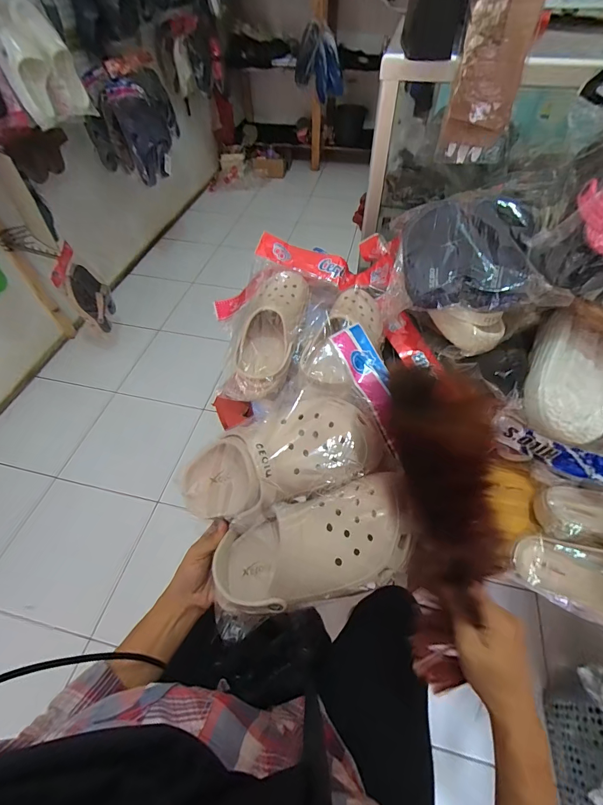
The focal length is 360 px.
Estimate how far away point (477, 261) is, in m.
0.474
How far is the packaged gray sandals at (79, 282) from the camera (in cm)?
145.3
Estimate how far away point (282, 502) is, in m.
0.328
